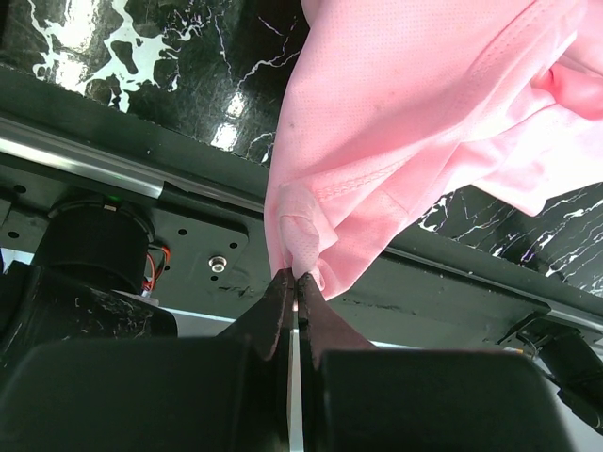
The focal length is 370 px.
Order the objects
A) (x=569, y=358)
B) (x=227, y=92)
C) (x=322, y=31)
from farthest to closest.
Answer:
(x=569, y=358) → (x=227, y=92) → (x=322, y=31)

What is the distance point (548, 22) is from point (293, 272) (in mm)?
196

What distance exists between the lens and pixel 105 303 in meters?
0.162

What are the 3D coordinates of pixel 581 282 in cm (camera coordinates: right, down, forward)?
(35.3, 6.7, 46.0)

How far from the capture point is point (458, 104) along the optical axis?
0.642 ft

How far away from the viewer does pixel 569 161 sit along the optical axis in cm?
29.0

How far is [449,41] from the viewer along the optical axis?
0.185 meters

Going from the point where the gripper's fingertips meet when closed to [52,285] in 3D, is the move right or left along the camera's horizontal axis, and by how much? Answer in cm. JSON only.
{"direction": "left", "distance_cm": 10.0}

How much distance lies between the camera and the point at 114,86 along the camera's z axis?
204mm

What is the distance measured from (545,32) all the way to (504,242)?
225 mm

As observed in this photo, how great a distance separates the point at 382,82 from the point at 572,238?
341mm

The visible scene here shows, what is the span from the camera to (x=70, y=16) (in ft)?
0.589

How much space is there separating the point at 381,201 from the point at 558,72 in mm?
166

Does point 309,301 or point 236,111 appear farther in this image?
point 236,111

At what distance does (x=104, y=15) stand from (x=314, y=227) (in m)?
0.153

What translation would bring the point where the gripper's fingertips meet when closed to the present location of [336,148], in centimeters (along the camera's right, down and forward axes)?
(1.8, -5.7, 2.2)

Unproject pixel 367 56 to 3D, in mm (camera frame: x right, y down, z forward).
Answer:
(31, -81, 172)

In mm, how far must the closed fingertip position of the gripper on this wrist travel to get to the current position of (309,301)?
40

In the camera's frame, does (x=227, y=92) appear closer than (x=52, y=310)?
No

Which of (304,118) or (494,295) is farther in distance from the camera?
(494,295)

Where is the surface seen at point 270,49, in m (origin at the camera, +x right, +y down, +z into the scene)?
(-0.018, -0.103, 0.209)

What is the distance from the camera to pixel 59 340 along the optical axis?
0.477ft

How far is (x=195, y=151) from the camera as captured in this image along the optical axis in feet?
0.790

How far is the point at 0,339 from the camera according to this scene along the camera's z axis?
133mm

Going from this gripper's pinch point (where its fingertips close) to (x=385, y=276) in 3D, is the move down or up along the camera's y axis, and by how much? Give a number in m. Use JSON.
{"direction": "down", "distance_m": 0.027}

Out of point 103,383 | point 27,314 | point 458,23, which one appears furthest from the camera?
point 458,23

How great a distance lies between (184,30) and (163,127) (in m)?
0.059
